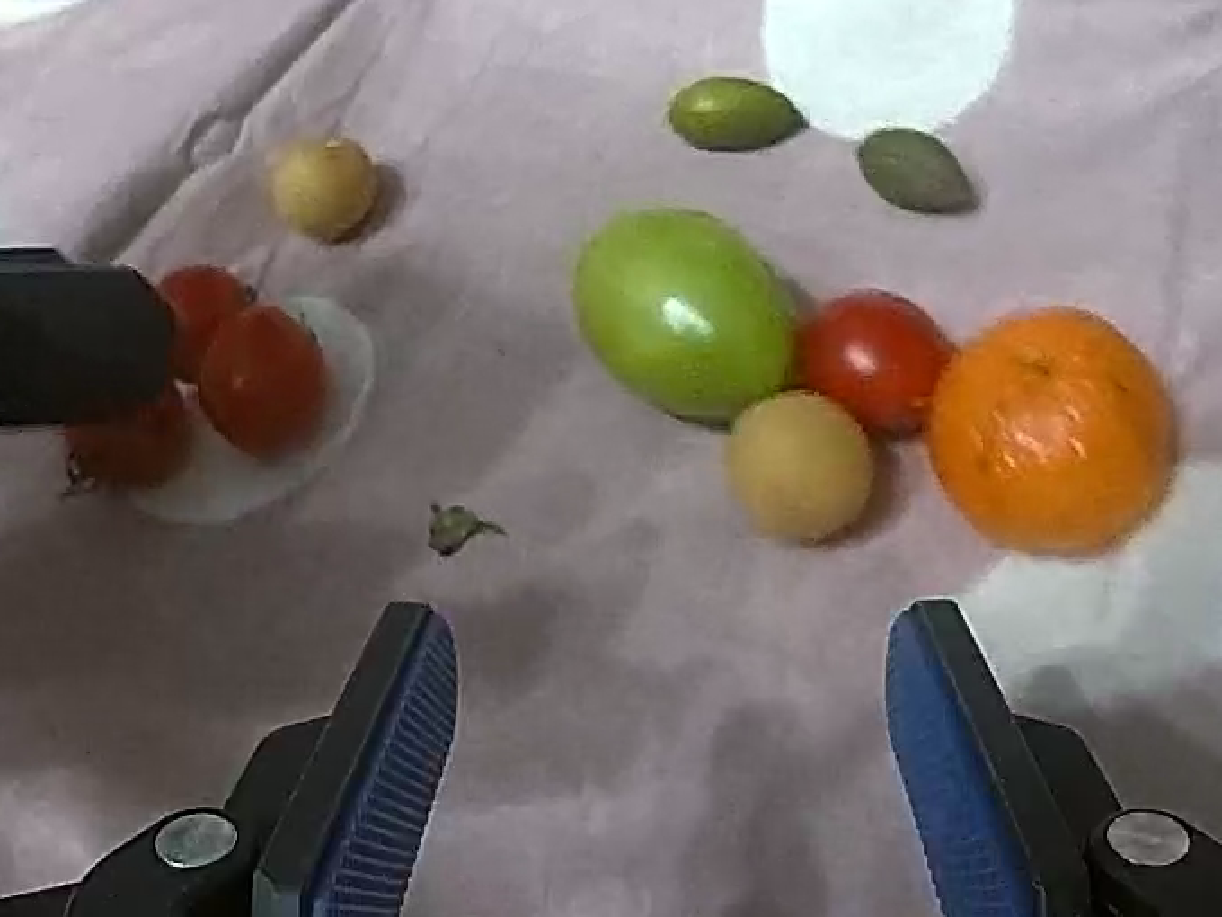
If you edit the photo so the orange at (x=1048, y=430) and the green fruit at (x=680, y=308) trade places, would the orange at (x=1048, y=430) then be on the left or right of the green fruit at (x=680, y=308)?
Answer: left
As the camera sees it, on which side, left or right, is the green fruit at (x=680, y=308) free to be touched without a sideways swipe also catching the orange at (x=1048, y=430)?
Answer: left
